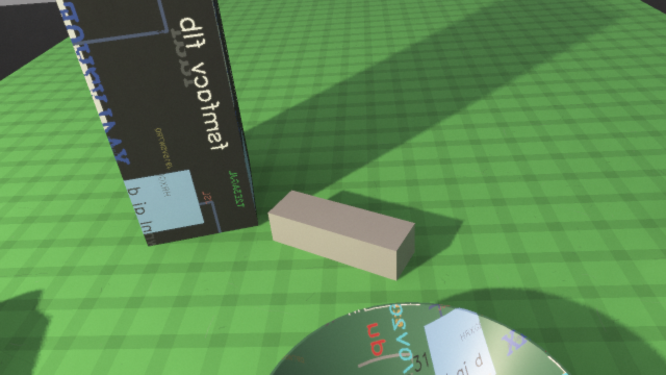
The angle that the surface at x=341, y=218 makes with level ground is 0°.
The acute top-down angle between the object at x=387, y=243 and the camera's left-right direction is 30°.
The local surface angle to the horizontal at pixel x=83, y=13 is 90°.
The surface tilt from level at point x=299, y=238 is 90°.
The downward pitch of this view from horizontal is 34°.
